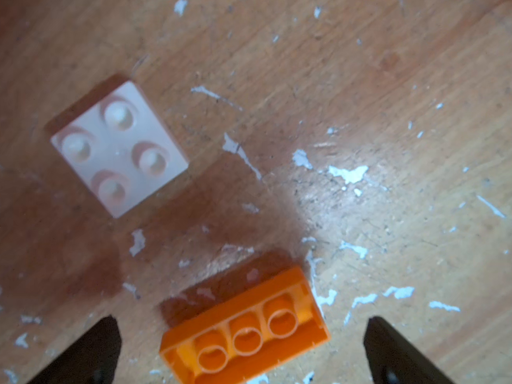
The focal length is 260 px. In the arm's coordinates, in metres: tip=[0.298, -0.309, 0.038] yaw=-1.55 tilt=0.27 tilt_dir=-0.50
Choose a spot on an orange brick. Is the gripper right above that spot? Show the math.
Orange brick: pixel (243, 337)
Where the gripper would land: (237, 307)
Error right in the picture ≈ 0.003 m
Error up in the picture ≈ -0.014 m
Picture right, in the arm's axes = (cos(yaw), sin(yaw)) = (cos(-1.55), sin(-1.55)) = (0.021, -1.000)
Picture up, in the arm's axes = (-sin(yaw), cos(yaw)) = (1.000, 0.021)
Move = error right × picture right + error up × picture up = 0.003 × (0.021, -1.000) + (-0.014) × (1.000, 0.021) = (-0.014, -0.003) m
Goal = tip + move = (0.298, -0.309) + (-0.014, -0.003) = (0.284, -0.312) m
Length of the move = √((-0.014)² + (-0.003)²) = 0.014 m
Lined up (within 0.02 m)? 0.014 < 0.02, so yes
